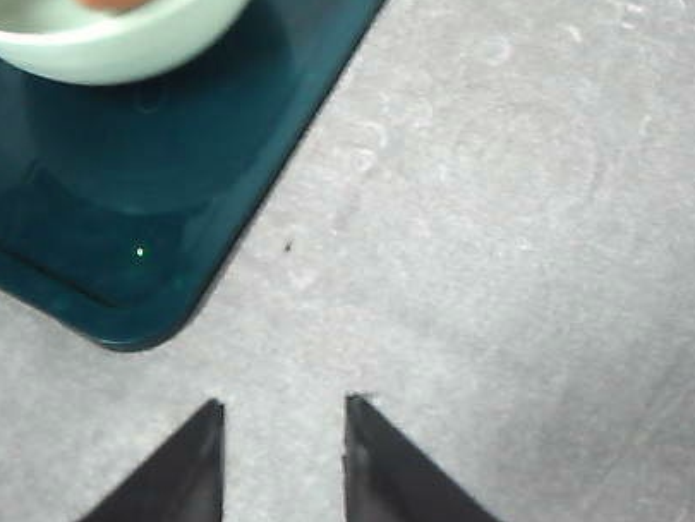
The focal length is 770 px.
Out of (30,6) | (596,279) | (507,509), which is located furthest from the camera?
(30,6)

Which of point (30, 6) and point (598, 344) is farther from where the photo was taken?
point (30, 6)

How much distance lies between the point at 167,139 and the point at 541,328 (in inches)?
6.10

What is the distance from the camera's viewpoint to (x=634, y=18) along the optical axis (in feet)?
1.04

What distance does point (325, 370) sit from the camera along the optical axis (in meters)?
0.26

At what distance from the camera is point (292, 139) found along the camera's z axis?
0.29m

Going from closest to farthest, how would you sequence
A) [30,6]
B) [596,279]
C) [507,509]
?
[507,509], [596,279], [30,6]

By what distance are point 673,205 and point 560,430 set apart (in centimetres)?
9.2

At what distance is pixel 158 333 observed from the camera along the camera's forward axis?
0.861ft

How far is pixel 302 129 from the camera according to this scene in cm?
29.9

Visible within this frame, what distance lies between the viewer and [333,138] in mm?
300

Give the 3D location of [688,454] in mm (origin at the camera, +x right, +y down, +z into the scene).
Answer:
(105, 59, 253)

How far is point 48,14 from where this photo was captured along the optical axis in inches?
11.86

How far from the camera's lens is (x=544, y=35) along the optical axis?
0.32 meters

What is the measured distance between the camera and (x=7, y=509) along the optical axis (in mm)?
247

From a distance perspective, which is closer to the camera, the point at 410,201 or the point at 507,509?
the point at 507,509

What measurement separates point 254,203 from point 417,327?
7.5 centimetres

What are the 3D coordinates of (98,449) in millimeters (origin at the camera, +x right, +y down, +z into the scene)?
(-83, 63, 255)

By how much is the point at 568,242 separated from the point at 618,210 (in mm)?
22

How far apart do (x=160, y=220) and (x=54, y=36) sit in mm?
76

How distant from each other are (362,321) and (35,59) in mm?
141

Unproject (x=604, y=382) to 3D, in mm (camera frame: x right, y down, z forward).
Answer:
(83, 39, 262)
